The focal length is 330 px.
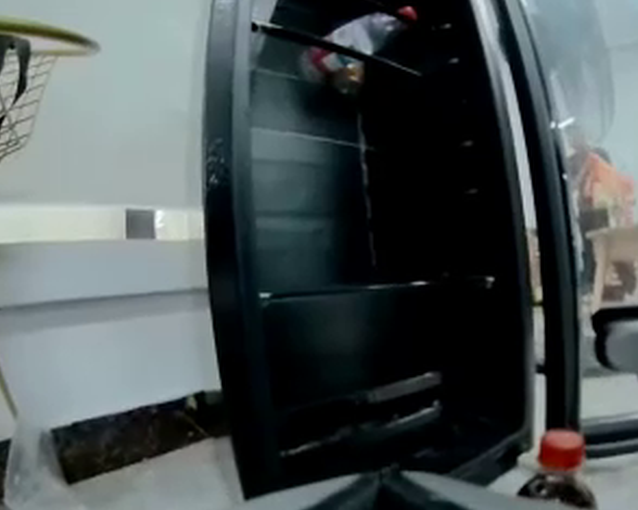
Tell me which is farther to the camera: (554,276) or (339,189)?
(339,189)

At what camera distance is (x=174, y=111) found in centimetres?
88.3

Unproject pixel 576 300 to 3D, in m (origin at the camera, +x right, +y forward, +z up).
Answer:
(0.302, 0.315, -0.044)

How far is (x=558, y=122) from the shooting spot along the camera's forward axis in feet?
1.14

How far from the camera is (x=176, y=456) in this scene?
536 mm

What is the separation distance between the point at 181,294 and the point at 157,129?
48.7cm

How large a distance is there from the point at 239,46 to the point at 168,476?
61.2cm

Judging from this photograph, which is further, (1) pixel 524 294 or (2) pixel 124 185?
(2) pixel 124 185

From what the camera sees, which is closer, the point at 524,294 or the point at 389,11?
the point at 524,294

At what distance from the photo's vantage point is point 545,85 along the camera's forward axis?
0.35 metres

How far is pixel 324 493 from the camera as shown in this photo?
0.08 m

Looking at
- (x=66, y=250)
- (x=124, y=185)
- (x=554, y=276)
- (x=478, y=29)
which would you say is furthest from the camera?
(x=124, y=185)

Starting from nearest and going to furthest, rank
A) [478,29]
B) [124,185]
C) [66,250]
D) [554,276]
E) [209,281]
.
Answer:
1. [209,281]
2. [554,276]
3. [478,29]
4. [66,250]
5. [124,185]

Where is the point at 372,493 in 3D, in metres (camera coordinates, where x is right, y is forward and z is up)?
(0.015, 0.086, -0.075)

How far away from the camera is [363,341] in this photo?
0.33 metres

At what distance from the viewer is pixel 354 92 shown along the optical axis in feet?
2.22

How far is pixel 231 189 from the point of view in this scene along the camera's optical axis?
0.24 meters

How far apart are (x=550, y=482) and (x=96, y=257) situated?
0.68 meters

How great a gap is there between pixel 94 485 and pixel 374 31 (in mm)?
917

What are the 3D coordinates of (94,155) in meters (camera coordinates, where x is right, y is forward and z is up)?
(-0.544, 0.740, 0.255)

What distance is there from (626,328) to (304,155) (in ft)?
1.91

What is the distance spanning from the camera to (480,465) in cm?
31.2

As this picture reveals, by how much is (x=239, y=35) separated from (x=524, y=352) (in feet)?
1.53
